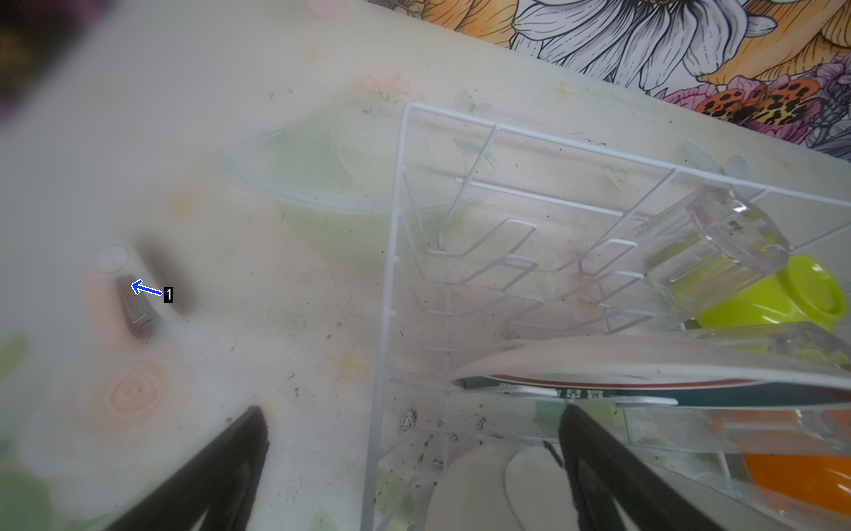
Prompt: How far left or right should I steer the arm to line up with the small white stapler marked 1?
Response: 187 millimeters to the left

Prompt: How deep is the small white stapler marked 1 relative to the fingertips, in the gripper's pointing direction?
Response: roughly 113 millimeters

